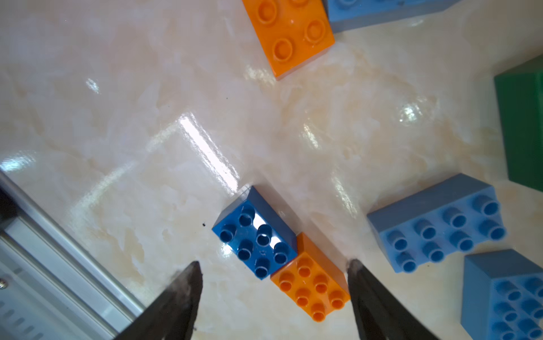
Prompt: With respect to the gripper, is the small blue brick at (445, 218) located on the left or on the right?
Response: Right.

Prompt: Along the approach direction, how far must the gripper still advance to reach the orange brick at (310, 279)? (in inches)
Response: 0.7 in.

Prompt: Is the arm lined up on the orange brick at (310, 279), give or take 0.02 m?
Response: No.

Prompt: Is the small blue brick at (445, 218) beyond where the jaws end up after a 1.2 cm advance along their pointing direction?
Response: Yes.

